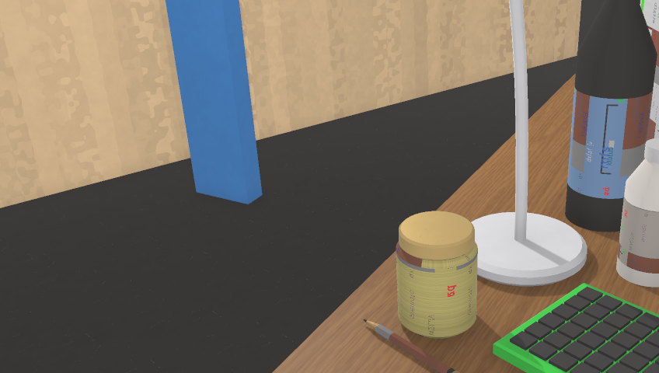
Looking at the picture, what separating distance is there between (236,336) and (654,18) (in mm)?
1567

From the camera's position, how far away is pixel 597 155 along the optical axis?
0.759 metres

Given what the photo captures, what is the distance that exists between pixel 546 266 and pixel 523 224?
0.177 feet

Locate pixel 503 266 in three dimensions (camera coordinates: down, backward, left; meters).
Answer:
(0.077, -0.710, -0.168)

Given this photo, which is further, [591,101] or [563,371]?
[591,101]

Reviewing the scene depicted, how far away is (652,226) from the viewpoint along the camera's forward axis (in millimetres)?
667

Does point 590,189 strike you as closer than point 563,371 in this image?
No

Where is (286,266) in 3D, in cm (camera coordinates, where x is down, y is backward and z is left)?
(26.8, -247.3, 14.5)

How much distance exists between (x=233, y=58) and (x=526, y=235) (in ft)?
6.783

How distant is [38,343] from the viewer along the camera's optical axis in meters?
2.173

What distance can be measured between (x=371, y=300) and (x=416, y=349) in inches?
3.75

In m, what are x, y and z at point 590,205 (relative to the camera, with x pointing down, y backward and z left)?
(0.020, -0.786, -0.278)

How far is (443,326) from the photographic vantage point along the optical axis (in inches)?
24.84

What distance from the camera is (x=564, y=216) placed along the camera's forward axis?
32.63 inches

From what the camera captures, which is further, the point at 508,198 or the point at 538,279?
the point at 508,198

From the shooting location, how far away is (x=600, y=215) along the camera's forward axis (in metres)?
0.785

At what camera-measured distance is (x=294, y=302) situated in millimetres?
2273

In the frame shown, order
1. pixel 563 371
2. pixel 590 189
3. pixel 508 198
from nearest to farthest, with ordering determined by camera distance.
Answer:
pixel 563 371 → pixel 590 189 → pixel 508 198

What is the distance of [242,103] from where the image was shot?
2776 millimetres

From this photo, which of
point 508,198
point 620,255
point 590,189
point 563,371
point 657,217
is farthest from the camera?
point 508,198

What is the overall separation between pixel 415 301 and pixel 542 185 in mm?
348

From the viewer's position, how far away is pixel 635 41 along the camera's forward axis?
0.711 metres

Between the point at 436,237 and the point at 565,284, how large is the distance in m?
0.174
